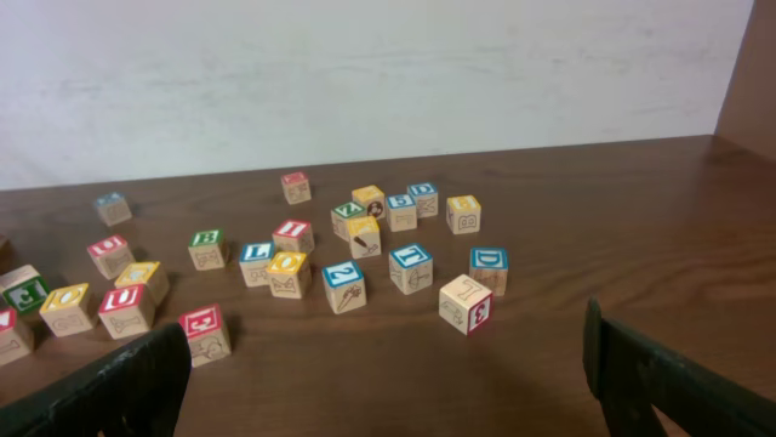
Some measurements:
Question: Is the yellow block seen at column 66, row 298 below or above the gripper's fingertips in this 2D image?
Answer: Above

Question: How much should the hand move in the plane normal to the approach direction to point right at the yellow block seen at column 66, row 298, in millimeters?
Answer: Left by 272 millimeters, then down by 129 millimeters

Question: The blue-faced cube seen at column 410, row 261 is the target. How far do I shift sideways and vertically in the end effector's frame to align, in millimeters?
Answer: Right by 21 millimeters, then down by 108 millimeters

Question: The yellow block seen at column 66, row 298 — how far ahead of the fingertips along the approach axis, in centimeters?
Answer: 19.9 centimeters

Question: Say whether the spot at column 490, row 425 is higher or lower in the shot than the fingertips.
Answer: Lower

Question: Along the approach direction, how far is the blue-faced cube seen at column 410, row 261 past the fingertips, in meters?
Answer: 0.227 meters

